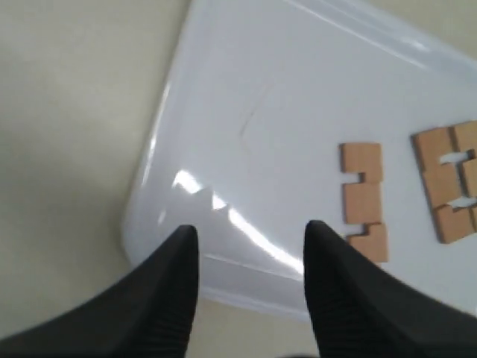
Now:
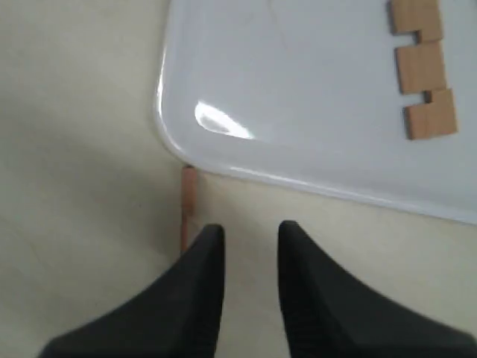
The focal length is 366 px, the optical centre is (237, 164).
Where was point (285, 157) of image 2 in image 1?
[242, 276]
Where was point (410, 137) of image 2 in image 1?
hidden
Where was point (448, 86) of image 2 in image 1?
[382, 221]
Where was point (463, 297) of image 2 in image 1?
out of view
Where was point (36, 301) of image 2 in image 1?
out of view
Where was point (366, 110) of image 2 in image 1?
hidden
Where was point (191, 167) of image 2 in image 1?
hidden
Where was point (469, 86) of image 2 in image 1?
[399, 220]
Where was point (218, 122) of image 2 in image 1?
hidden
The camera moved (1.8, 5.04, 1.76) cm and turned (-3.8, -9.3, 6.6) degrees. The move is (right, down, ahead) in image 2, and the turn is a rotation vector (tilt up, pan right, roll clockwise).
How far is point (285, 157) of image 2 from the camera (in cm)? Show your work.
In image 1: (242, 276)
Lens distortion: small
Corrected for the turn = (242, 276) rotated by (3.8, 9.3, -6.6) degrees = (313, 247)
Disparity in y = 247 − 157 = 90 px
Pixels from centre = 247 − 164 = 83 px
Depth = (focal length × move down − pixels from centre × move ahead) / disparity = (366 × 5.04 − 83 × 1.76) / 90 = (1844.64 − 146.08) / 90 = 1698.56 / 90 = 18.9 cm
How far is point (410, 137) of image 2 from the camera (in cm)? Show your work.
In image 1: hidden, so can't triangulate
Estimated depth ≈ 20.0 cm
